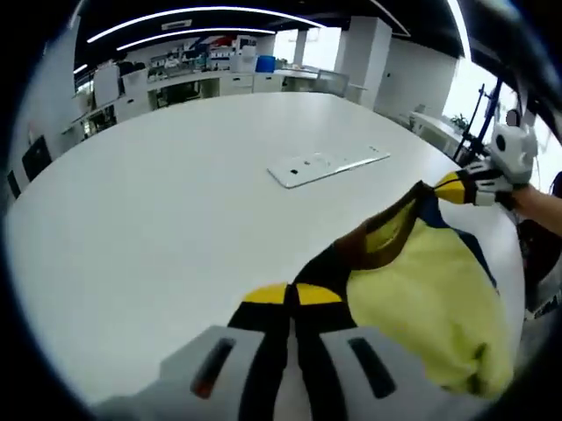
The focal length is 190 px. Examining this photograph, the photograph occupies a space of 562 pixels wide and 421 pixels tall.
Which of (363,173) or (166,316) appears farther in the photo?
(363,173)

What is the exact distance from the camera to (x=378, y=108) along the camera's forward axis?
4.259 meters

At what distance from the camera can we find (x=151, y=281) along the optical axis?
0.414ft

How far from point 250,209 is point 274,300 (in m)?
0.134

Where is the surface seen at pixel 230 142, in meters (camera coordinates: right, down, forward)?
(-0.109, -0.117, 0.320)

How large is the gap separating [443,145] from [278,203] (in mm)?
2464

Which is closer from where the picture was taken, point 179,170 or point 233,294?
point 233,294

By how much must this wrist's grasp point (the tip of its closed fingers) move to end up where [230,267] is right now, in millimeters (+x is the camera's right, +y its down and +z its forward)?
(-50, 5, 30)

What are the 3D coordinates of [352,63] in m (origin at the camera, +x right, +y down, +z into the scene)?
(1.481, -3.303, 3.189)

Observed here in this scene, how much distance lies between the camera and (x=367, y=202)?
0.806 feet

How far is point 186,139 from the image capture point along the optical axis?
0.323 m

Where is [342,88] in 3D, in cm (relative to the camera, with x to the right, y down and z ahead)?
(75.6, -164.3, 214.4)

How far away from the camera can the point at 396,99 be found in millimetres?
3739

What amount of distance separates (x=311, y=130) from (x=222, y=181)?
10.49 inches

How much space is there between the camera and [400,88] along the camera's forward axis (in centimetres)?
348.4

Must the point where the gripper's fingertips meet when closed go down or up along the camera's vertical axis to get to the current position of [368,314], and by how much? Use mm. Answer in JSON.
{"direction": "down", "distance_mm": 42}

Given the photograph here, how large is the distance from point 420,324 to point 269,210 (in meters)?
0.203

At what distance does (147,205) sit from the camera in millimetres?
188

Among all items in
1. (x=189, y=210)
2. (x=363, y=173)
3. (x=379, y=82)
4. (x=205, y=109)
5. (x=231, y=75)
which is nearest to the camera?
(x=189, y=210)

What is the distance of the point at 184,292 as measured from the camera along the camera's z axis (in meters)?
0.128

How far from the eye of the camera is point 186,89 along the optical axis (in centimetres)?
209.1

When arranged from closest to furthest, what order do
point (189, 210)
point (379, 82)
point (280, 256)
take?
1. point (280, 256)
2. point (189, 210)
3. point (379, 82)

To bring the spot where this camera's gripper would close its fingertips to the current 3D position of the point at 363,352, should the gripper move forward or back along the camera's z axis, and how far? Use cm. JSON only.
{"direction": "back", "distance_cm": 7.6}

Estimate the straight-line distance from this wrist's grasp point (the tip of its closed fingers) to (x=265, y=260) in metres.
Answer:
0.045

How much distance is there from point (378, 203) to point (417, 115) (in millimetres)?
2257

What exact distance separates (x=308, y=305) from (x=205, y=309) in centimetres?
9.4
